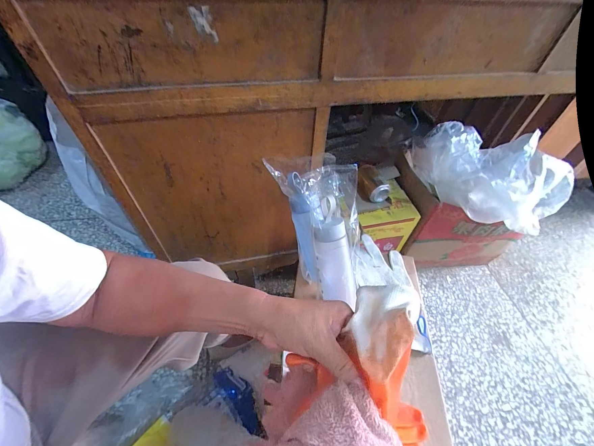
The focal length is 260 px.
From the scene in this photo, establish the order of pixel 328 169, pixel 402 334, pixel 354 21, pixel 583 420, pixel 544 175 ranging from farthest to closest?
1. pixel 583 420
2. pixel 544 175
3. pixel 328 169
4. pixel 354 21
5. pixel 402 334

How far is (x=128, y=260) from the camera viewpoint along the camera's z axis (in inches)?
12.12

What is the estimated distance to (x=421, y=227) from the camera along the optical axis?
0.803 meters

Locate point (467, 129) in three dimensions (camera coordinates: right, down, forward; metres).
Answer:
(0.537, -0.295, 0.811)

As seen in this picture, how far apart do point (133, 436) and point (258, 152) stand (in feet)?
2.212

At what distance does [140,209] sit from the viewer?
48.4 cm

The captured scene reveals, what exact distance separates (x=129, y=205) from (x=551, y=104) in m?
1.321

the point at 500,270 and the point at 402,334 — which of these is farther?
the point at 500,270

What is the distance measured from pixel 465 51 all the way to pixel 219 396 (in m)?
0.885

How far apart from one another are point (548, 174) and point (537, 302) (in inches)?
22.72

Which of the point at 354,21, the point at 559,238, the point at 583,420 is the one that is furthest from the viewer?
the point at 559,238

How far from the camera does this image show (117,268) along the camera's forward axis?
0.299 metres

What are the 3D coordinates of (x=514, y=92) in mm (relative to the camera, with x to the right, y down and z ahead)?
(432, -259, 512)

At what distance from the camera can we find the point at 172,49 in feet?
1.069

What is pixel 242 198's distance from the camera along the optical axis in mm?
535

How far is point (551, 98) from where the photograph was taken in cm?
87.4

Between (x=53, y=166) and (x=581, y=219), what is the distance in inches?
99.99

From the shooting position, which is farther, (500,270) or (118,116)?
(500,270)

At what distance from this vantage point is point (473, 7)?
40.2 centimetres

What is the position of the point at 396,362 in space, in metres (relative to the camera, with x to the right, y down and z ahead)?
(0.083, 0.116, 0.215)

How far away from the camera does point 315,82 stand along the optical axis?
40.7 cm

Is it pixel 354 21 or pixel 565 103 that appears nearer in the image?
pixel 354 21

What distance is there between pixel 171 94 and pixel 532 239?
4.812ft
